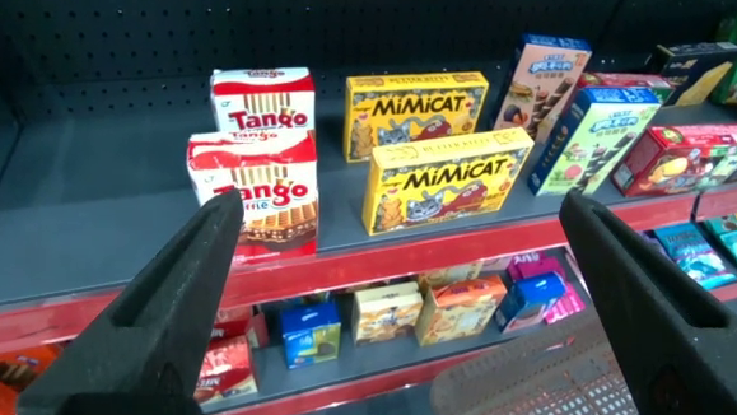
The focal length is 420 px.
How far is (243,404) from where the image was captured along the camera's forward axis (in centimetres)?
74.7

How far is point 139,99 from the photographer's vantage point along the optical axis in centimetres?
58.4

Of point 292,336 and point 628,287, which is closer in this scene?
point 628,287

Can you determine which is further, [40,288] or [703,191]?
[703,191]

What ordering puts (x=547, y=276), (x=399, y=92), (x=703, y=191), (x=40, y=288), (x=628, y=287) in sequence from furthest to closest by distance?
(x=547, y=276)
(x=703, y=191)
(x=399, y=92)
(x=40, y=288)
(x=628, y=287)

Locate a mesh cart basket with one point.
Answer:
(530, 393)

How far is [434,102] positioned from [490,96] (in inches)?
8.26

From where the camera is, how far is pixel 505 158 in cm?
44.7

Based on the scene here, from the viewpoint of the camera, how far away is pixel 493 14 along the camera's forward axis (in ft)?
2.084

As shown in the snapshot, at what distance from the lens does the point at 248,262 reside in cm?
41.9

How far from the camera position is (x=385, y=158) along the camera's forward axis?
0.404 metres

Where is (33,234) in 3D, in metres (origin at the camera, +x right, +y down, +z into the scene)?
(-0.354, 0.029, 0.446)

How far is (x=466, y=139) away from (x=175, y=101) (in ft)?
1.370

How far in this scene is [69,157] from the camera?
20.80 inches

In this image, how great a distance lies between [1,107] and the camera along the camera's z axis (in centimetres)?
54.1

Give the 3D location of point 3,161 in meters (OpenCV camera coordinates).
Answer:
(-0.443, -0.056, 0.515)

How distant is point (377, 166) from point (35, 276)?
0.351 metres

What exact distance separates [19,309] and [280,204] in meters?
0.260
